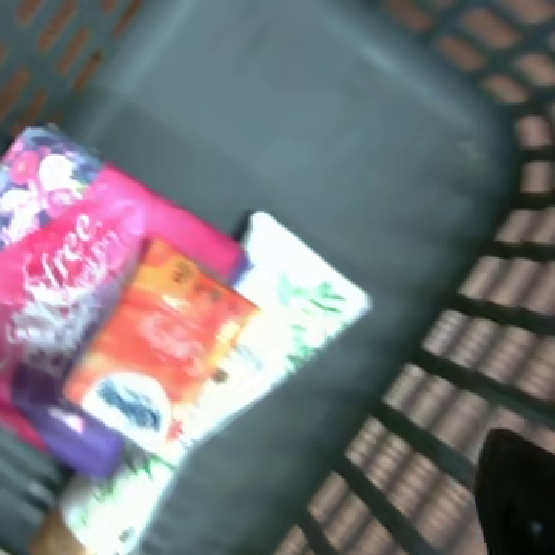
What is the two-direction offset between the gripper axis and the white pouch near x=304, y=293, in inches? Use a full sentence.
The sideways and vertical offset from the gripper's axis to the white pouch near x=304, y=293 is 2.1 in to the right and 2.0 in down.
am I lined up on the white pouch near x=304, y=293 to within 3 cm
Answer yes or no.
no
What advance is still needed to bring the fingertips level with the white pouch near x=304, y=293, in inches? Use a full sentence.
The axial distance from the jaws to the white pouch near x=304, y=293 is 6.5 in.
